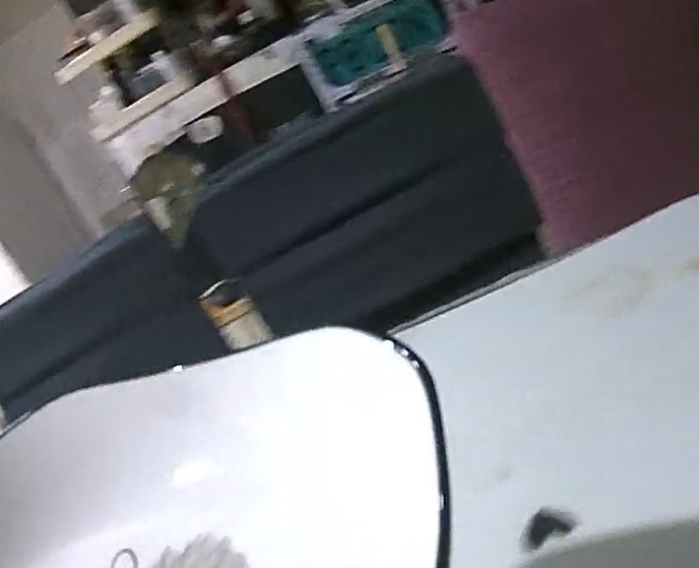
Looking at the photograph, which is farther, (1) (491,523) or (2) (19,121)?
(2) (19,121)

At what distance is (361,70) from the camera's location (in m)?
1.975

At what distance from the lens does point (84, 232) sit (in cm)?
267.0

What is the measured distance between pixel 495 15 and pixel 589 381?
59.15 inches

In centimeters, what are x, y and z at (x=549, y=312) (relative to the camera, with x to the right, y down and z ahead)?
(13.7, 1.8, 51.0)

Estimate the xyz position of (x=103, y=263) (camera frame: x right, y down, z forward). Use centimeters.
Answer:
(-32.9, -3.6, 97.7)

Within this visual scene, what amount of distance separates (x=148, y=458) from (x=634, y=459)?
25.9 centimetres

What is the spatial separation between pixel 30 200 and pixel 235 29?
94.4 cm

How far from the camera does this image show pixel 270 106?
208.3 centimetres

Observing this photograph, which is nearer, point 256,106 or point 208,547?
point 208,547

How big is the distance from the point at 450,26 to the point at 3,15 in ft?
5.101

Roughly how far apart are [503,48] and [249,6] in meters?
0.765

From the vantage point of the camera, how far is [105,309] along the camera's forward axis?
100.9 cm

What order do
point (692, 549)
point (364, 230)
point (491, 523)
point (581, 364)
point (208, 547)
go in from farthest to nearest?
1. point (364, 230)
2. point (581, 364)
3. point (491, 523)
4. point (692, 549)
5. point (208, 547)

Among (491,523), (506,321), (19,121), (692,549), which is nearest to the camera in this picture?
(692,549)

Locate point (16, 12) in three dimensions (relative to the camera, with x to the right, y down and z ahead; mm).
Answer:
(-1159, -990, 2348)

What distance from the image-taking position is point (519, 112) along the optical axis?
5.787ft

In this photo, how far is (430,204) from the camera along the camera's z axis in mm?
938

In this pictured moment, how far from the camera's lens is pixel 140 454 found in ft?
0.694

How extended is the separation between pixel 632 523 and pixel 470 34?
1646 millimetres

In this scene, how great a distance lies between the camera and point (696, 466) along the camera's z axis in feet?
1.105

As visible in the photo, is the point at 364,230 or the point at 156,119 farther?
the point at 156,119

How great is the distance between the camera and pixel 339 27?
1.939m
